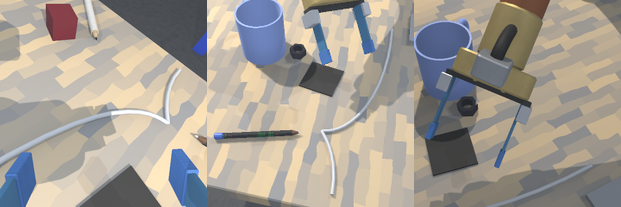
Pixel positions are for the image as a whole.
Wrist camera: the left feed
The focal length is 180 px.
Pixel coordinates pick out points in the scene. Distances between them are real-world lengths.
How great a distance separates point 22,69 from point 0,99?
4.3 centimetres

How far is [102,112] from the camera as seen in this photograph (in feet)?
0.631

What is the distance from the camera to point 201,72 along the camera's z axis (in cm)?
170.8

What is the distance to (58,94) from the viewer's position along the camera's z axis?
0.191 meters

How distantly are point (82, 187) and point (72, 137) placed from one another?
4.5cm

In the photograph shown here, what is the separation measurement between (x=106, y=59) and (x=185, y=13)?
257.1cm

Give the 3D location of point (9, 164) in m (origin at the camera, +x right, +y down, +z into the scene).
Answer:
(-0.075, 0.049, 0.144)

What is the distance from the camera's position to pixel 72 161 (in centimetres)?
15.8

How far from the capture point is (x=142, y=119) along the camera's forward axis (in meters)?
0.200

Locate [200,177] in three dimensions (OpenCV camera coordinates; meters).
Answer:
(0.097, 0.074, 0.179)

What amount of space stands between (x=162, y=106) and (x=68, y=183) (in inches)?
5.37

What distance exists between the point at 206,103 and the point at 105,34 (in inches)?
6.74

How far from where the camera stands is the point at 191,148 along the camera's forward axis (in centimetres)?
19.6

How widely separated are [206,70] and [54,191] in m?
1.946

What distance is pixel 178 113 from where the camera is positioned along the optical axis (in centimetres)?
21.8

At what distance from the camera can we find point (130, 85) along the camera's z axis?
0.731ft

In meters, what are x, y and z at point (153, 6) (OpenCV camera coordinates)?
(0.615, -1.180, 2.195)

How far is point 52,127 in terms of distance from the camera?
0.557 ft
